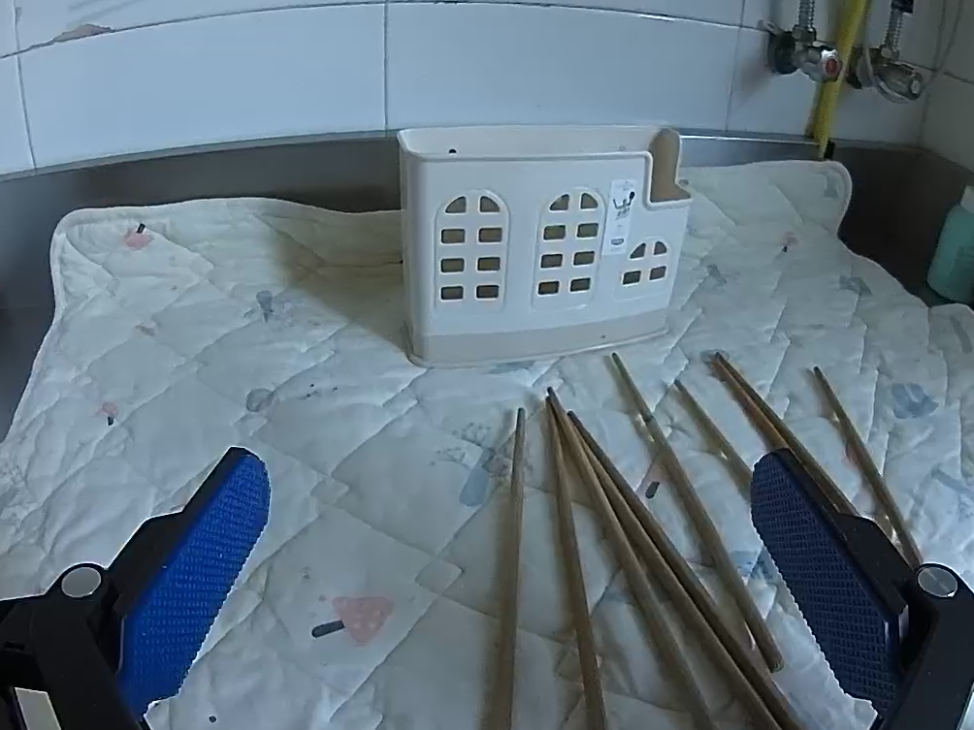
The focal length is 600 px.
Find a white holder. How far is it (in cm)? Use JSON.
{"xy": [539, 238], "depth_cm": 36.2}
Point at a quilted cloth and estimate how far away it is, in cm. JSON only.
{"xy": [323, 719], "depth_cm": 17.9}
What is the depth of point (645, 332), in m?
0.432
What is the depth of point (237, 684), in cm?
18.4
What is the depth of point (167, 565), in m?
0.070
